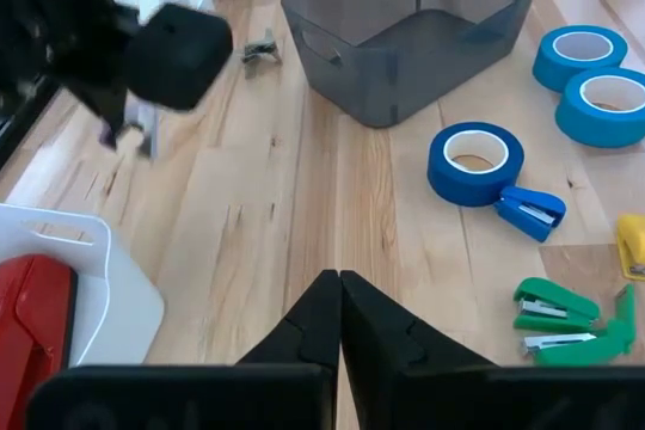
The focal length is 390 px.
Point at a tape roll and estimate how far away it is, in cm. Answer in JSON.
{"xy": [467, 186], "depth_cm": 25.9}
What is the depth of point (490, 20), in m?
0.308
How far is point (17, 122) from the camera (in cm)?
43.6
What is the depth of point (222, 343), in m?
0.247
